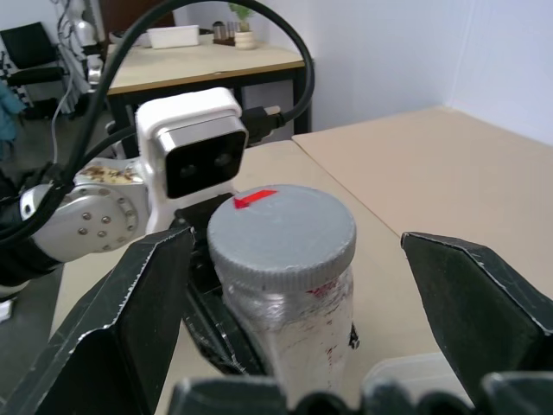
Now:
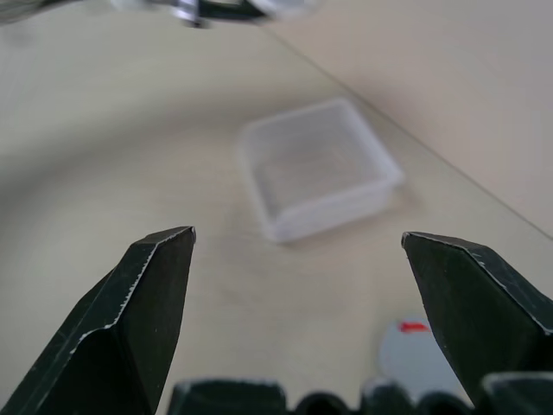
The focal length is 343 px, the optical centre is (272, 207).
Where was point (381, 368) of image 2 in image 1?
out of view
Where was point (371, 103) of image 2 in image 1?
hidden
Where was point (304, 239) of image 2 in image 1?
out of view
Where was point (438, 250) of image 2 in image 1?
on the gripper
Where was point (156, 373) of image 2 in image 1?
on the gripper
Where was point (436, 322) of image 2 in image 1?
on the gripper
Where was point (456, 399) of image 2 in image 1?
on the gripper
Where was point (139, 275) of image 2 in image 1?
on the gripper
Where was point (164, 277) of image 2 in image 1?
on the gripper
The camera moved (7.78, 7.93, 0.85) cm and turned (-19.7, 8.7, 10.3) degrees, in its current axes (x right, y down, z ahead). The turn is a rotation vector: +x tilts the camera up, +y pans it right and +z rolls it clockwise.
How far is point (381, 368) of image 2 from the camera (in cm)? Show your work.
In image 1: out of view, so can't triangulate
Estimated depth ≈ 18.9 cm
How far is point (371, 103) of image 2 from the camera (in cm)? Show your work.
In image 1: hidden, so can't triangulate
Estimated depth ≈ 33.6 cm
